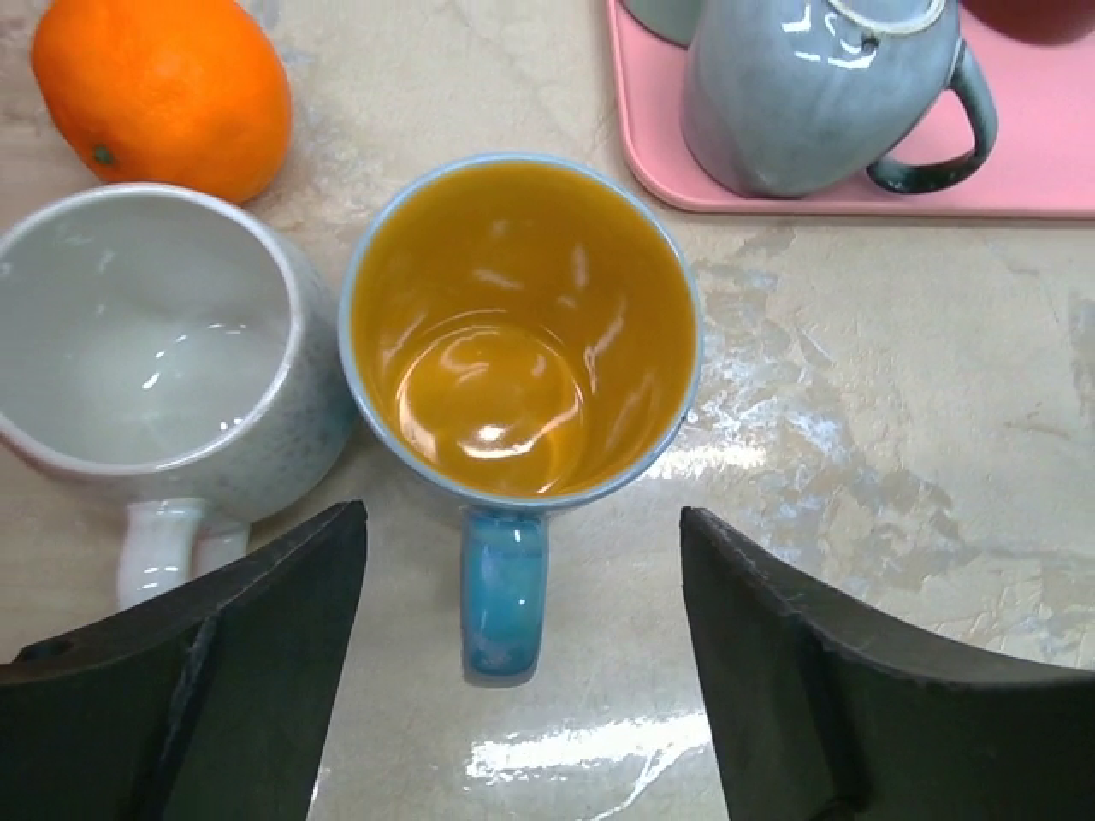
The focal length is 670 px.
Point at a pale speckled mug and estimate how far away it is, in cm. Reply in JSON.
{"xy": [173, 385], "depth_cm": 24.2}
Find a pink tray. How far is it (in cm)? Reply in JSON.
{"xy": [1039, 170], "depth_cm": 33.5}
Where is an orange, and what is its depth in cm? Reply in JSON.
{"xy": [161, 89], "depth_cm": 19.9}
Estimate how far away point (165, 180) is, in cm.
21.6
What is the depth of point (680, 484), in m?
0.269
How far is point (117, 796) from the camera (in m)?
0.064
